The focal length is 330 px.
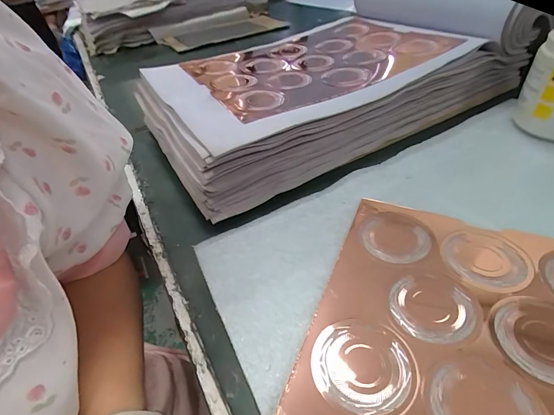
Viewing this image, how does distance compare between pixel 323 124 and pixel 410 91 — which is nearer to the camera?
pixel 323 124

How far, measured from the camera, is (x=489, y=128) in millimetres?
386

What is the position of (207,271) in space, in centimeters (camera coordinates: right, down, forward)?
(-5.7, 5.2, 26.9)

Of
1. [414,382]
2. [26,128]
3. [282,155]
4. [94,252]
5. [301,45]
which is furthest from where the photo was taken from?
[301,45]

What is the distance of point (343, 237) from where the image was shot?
0.919ft

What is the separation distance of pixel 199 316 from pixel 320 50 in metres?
0.386

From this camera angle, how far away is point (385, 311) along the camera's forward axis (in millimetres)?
225

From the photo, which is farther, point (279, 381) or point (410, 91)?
point (410, 91)

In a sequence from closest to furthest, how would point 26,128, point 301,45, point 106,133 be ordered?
point 26,128 → point 106,133 → point 301,45

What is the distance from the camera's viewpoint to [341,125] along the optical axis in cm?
33.0

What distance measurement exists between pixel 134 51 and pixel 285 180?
0.640 metres

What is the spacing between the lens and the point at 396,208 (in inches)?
11.75

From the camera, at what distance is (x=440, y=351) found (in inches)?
8.00

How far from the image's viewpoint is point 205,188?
0.957 feet

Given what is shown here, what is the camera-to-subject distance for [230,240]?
0.291 meters

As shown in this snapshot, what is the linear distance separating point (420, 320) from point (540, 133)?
0.934ft

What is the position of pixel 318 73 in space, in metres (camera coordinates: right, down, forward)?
(0.050, -0.163, 0.398)

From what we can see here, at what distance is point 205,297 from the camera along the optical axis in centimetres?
25.2

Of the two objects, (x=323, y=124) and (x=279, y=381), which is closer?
(x=279, y=381)

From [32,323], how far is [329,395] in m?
0.163

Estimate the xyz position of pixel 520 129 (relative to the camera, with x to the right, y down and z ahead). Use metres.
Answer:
(0.278, -0.090, 0.376)

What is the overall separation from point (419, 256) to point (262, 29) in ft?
2.219

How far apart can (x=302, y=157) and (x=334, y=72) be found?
0.136 metres
